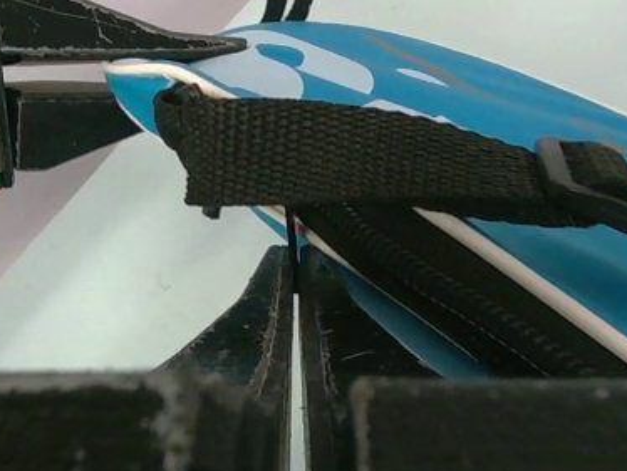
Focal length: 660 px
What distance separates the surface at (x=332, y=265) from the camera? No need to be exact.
It's 13 centimetres away.
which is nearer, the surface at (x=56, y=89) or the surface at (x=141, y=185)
I'd say the surface at (x=56, y=89).
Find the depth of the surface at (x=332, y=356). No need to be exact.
9 centimetres or so.
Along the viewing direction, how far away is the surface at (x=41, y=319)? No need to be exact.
It's roughly 42 centimetres from the lens.
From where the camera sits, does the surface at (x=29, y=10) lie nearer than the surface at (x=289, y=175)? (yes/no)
no
